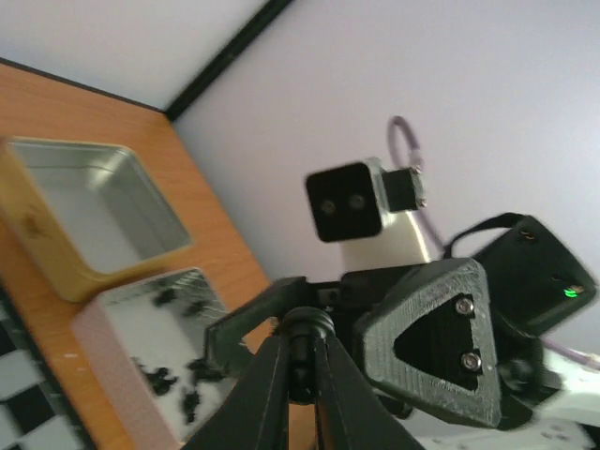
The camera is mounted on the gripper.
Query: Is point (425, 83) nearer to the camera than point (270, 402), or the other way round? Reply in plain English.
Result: It looks like point (270, 402) is nearer.
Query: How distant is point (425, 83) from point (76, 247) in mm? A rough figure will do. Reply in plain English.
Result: It's about 636 mm.
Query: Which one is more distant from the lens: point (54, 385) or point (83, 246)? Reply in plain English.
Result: I'd go with point (83, 246).
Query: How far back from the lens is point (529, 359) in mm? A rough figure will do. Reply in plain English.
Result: Estimated at 253 mm.
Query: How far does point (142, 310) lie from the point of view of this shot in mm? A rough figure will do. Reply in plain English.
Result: Somewhere near 452 mm.
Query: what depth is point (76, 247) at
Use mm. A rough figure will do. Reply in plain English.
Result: I'd estimate 363 mm.
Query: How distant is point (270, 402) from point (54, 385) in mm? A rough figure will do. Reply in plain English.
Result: The distance is about 338 mm.
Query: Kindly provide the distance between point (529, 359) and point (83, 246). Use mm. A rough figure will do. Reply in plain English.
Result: Around 465 mm, point to point.
